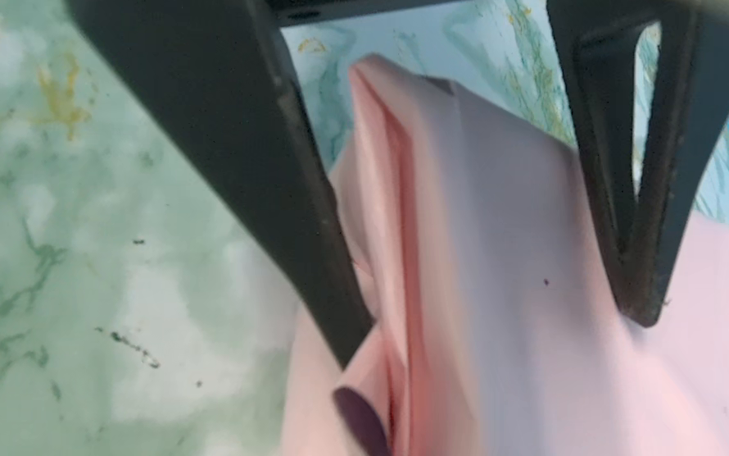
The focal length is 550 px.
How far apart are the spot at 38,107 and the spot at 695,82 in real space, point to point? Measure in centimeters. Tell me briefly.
The real-world distance between the spot at 38,107 and the spot at 695,82 is approximately 15.2 cm.
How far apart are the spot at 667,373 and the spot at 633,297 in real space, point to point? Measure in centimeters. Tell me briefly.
The real-world distance between the spot at 667,373 and the spot at 633,297 is approximately 3.0 cm.
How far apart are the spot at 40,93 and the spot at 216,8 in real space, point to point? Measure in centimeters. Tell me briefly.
The real-world distance between the spot at 40,93 and the spot at 216,8 is approximately 10.8 cm.
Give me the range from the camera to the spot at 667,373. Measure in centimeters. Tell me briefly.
Measured from the camera, the spot at 667,373 is 12.9 cm away.
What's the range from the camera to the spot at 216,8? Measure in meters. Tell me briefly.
The spot at 216,8 appears at a camera distance of 0.073 m.
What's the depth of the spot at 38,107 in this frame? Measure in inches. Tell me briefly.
The distance between the lens and the spot at 38,107 is 6.3 in.
